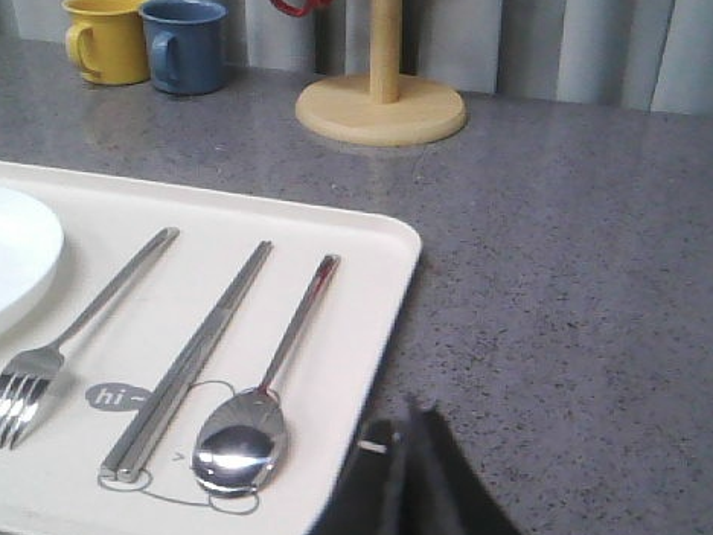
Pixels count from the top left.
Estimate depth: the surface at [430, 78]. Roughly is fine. Maybe 72 cm.
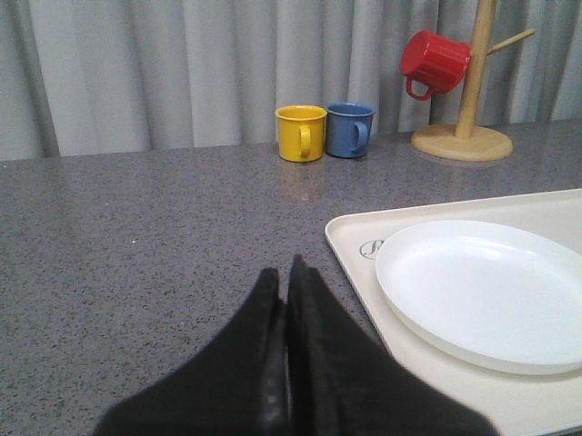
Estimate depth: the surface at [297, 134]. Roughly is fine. Maybe 64 cm.
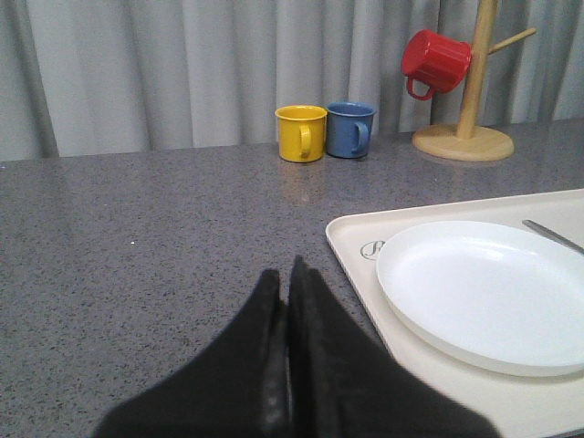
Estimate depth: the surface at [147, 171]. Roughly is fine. Maybe 64 cm.
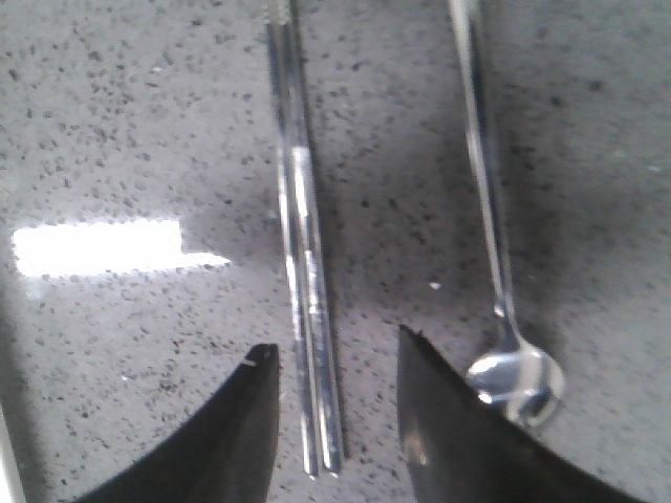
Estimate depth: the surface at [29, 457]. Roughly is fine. Maybe 18 cm.
